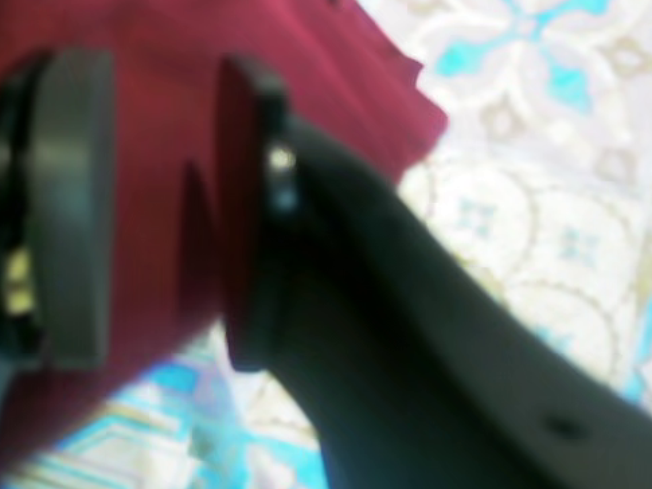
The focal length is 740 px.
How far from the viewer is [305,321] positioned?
0.094 metres

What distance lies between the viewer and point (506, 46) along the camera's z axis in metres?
0.229

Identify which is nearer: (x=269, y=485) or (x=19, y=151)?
(x=19, y=151)

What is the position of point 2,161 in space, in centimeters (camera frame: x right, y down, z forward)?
(-3.9, -1.0, 8.4)

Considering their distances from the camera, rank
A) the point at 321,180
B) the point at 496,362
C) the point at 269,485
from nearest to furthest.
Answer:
the point at 496,362, the point at 321,180, the point at 269,485

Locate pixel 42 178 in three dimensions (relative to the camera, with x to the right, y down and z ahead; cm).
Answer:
(-3.4, -0.8, 8.3)

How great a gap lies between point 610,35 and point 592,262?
0.068 meters

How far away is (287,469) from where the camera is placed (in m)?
0.202

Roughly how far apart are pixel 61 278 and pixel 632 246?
18.0 cm

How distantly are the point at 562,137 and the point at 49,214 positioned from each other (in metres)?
0.177

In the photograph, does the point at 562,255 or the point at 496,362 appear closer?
the point at 496,362

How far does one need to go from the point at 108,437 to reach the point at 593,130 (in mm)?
161

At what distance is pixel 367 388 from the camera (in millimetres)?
80

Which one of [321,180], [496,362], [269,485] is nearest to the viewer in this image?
[496,362]

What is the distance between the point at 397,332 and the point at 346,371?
0.049 feet

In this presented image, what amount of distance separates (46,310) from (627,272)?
17.8 centimetres

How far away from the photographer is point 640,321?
0.227 m

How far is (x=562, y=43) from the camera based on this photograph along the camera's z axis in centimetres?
23.3

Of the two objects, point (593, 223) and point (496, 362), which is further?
point (593, 223)

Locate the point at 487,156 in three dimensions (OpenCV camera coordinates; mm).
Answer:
(44, -26, 224)

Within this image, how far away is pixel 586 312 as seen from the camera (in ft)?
0.734

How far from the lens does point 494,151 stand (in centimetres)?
22.4

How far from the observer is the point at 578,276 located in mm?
225
